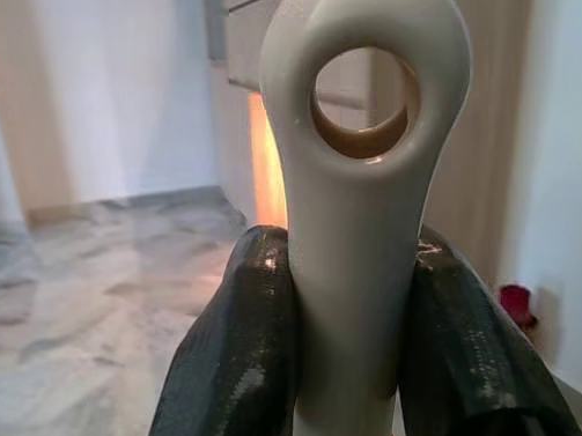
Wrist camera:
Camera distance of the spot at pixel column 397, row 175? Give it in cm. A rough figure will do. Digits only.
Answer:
6
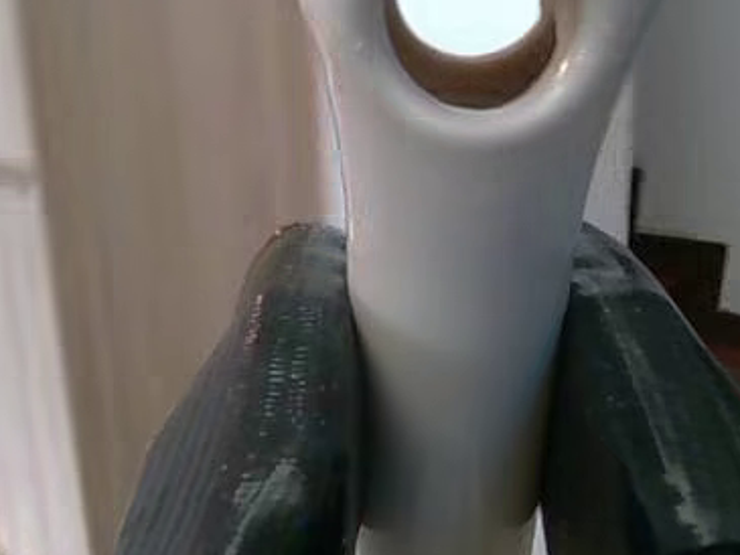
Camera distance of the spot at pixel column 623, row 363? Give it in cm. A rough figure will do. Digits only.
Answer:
7
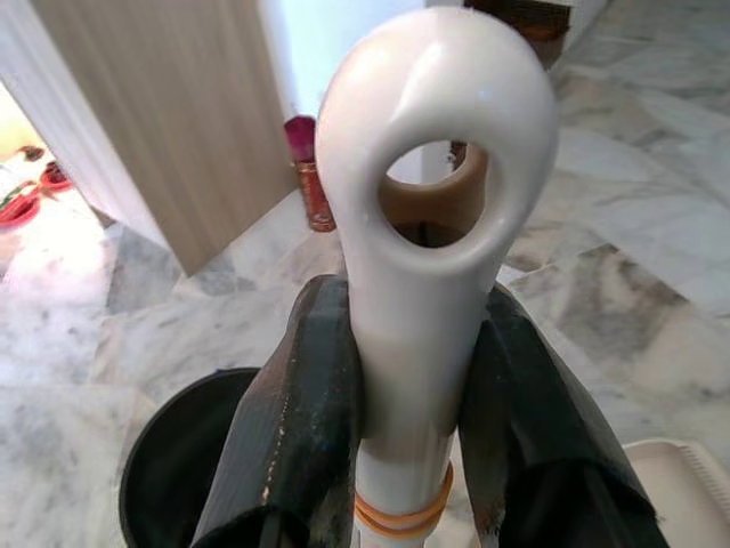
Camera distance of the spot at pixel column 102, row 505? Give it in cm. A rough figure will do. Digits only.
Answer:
82
